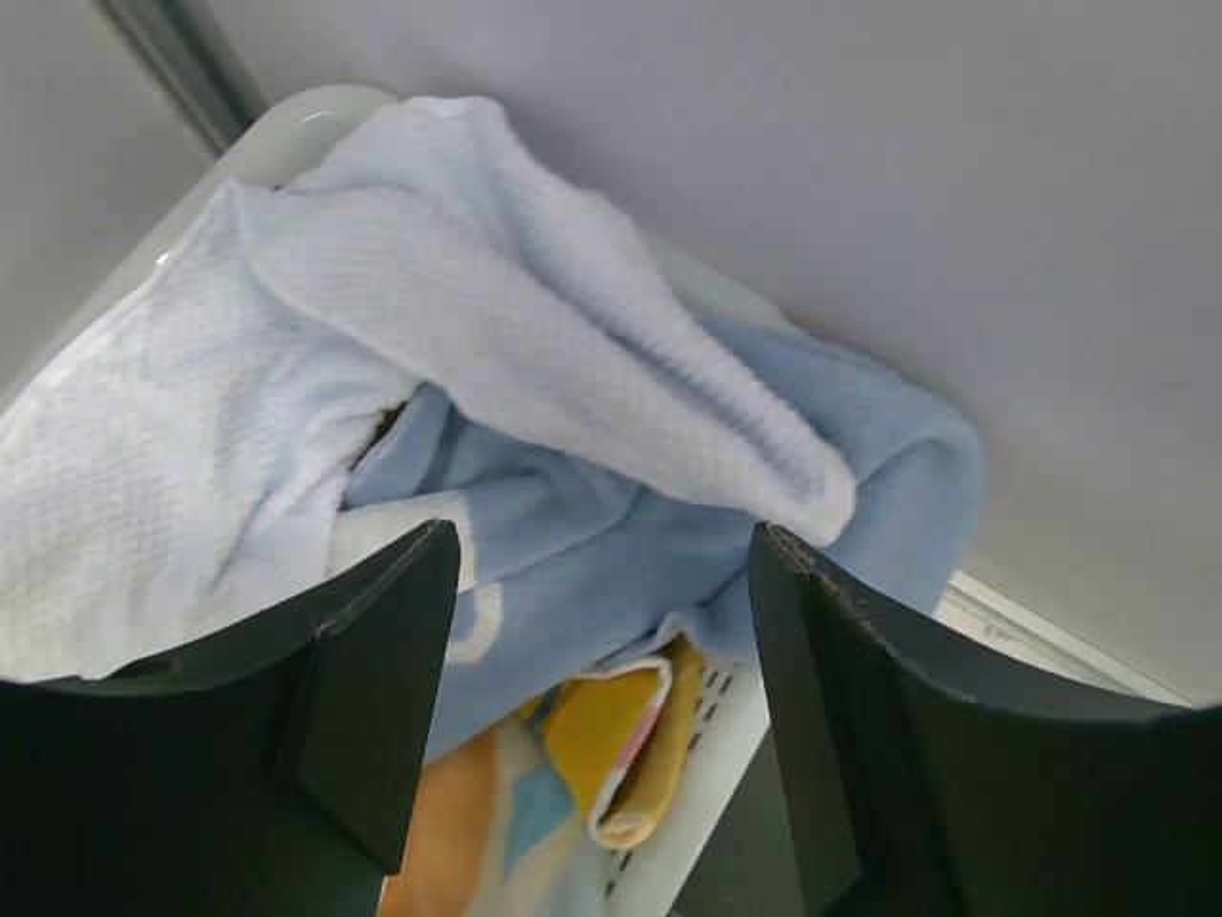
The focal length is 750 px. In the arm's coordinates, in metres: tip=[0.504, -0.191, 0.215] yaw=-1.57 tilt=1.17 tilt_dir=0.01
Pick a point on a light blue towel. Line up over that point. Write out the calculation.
Light blue towel: pixel (604, 564)
Going straight down, the gripper lands at: (612, 611)
Offset right in the picture ≈ -0.003 m
Offset up in the picture ≈ 0.018 m
Picture right, in the arm's axes = (cos(yaw), sin(yaw)) = (cos(-1.57), sin(-1.57)) = (0.001, -1.000)
Picture up, in the arm's axes = (-sin(yaw), cos(yaw)) = (1.000, 0.001)
Move = offset right × picture right + offset up × picture up = -0.003 × (0.001, -1.000) + 0.018 × (1.000, 0.001) = (0.018, 0.003) m
Target = tip + move = (0.504, -0.191) + (0.018, 0.003) = (0.522, -0.188) m
Distance to move = √(0.018² + 0.003²) = 0.018 m
Already lined up (within 0.02 m)? 0.018 < 0.02, so yes
